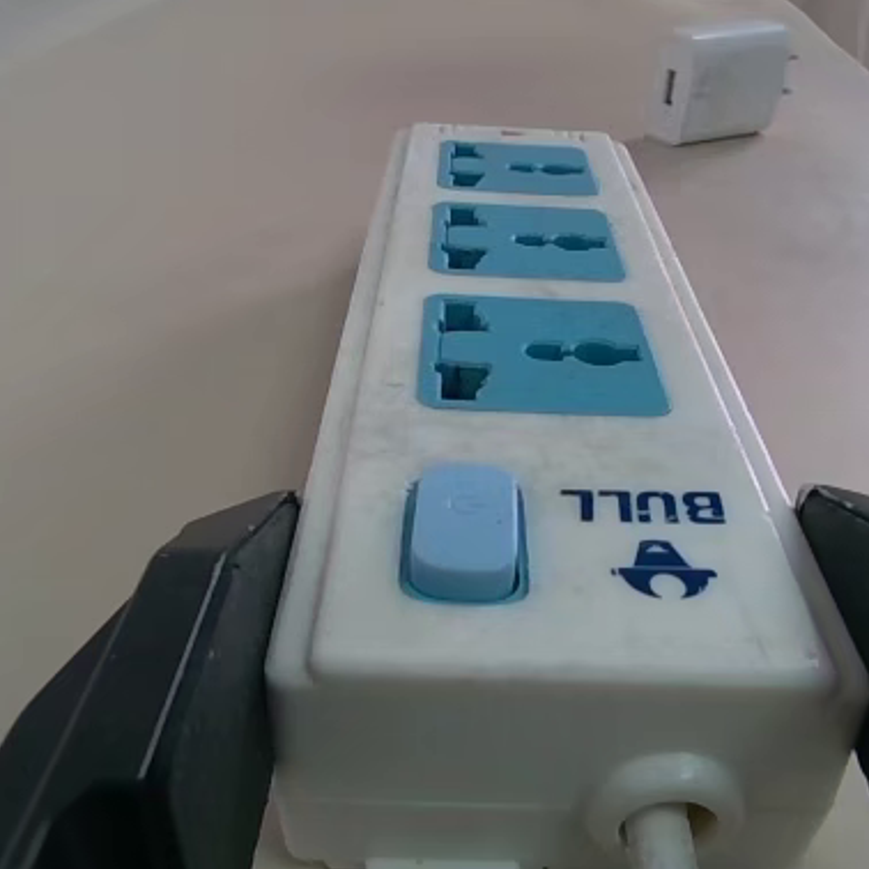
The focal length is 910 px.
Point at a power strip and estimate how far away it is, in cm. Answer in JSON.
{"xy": [559, 624], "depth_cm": 8.7}
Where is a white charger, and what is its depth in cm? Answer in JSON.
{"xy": [723, 74], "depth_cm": 30.6}
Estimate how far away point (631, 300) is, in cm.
14.7
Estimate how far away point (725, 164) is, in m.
0.304
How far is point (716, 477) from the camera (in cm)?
10.7
